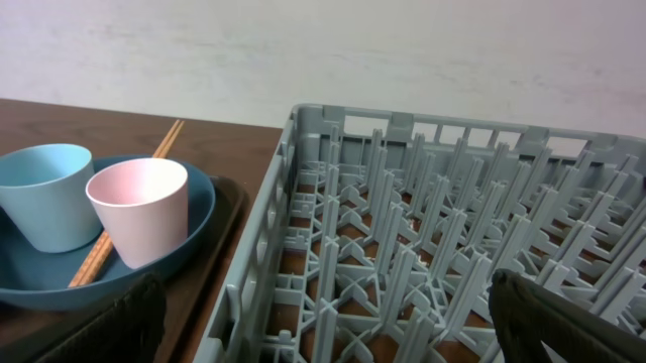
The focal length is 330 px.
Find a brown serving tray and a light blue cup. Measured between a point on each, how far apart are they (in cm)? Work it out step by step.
Brown serving tray: at (21, 321), depth ≈ 25.1 cm
Light blue cup: at (45, 170), depth ≈ 30.3 cm
Gap across the image ≈ 12.1 cm
Depth gap = 30.3 − 25.1 = 5.2 cm
Total distance = √(gap across the image² + depth gap²) = √(12.1² + 5.2²) = 13.2 cm
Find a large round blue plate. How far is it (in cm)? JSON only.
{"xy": [36, 272], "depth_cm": 28.6}
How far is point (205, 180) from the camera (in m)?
0.354
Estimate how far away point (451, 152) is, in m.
0.425
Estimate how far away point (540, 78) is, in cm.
52.1
